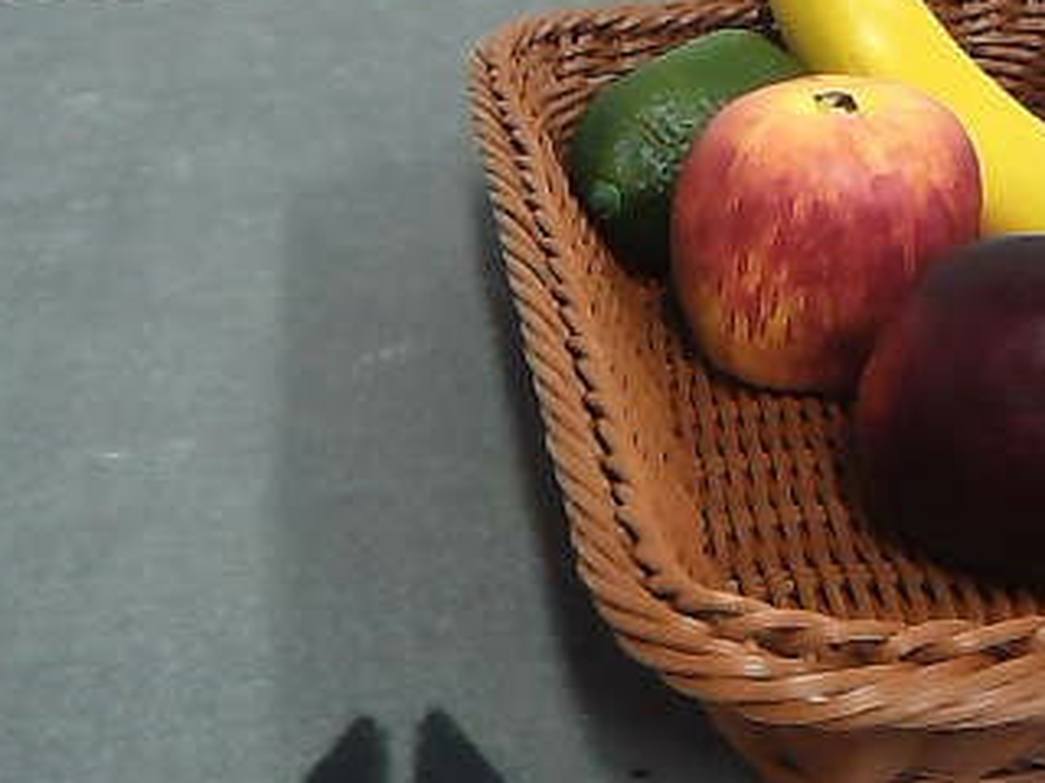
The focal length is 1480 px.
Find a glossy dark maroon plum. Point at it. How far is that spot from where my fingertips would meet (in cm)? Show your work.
Where the fingertips would meet: pixel (415, 759), depth ≈ 12.3 cm
Glossy dark maroon plum: pixel (1027, 425), depth ≈ 26.5 cm
Forward = object depth - fingertip depth = 26.5 - 12.3 = 14.2 cm
Right of the fingertips ≈ 11.0 cm
Down from the fingertips ≈ -2.6 cm
Straight-line distance = sqrt(forward^2 + right^2 + down^2) = sqrt(14.2^2 + 11.0^2 + (-2.6)^2) = 18.1 cm
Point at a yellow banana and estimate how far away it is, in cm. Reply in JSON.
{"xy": [853, 17], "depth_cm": 39.3}
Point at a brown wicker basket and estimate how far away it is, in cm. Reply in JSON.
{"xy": [889, 686], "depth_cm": 20.7}
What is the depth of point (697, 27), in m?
0.44
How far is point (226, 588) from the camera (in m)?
0.32
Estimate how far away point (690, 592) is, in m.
0.22
